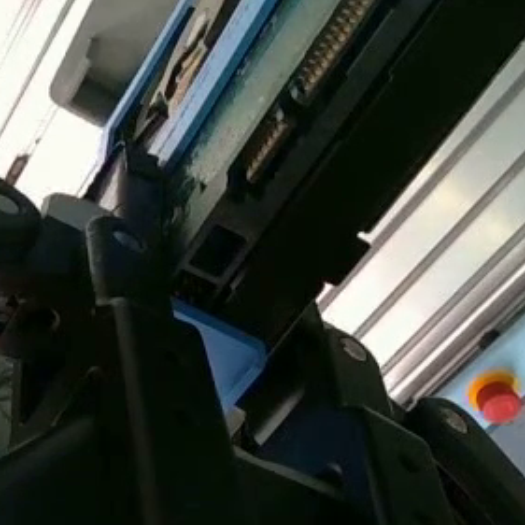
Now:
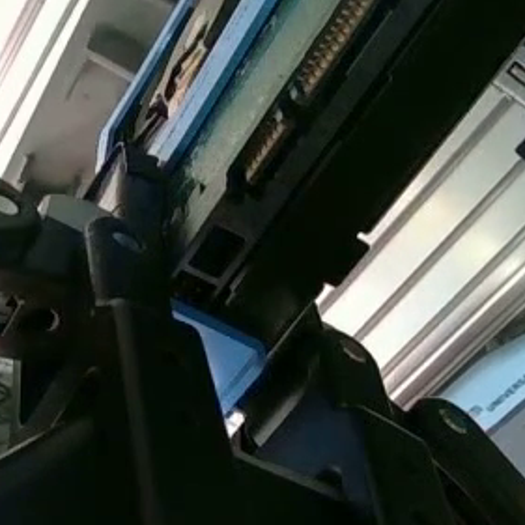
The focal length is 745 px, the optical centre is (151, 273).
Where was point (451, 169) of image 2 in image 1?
out of view
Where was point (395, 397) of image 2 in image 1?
[472, 320]
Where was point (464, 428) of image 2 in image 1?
on the gripper
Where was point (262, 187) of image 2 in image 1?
moved
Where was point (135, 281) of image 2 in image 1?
on the gripper
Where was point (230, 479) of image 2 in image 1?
on the gripper
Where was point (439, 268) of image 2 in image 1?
out of view
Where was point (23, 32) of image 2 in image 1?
out of view
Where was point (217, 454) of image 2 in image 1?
on the gripper
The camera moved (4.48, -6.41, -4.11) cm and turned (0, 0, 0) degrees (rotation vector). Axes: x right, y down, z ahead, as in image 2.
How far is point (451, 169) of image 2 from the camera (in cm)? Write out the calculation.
In image 1: out of view, so can't triangulate
Depth: about 48.8 cm
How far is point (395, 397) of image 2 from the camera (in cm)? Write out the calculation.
In image 1: (472, 320)
Lens distortion: small
Corrected for the turn = (472, 320) rotated by (0, 0, 0) degrees = (472, 320)
Parallax in x = 472 - 395 = 77 px
Pixels from centre = 472 - 151 = 321 px
Depth = (focal length * move right - pixels from centre * move ahead) / parallax = (745 * 4.48 - 321 * (-4.11)) / 77 = (3337.6 - (-1319.31)) / 77 = 4656.91 / 77 = 60.5 cm
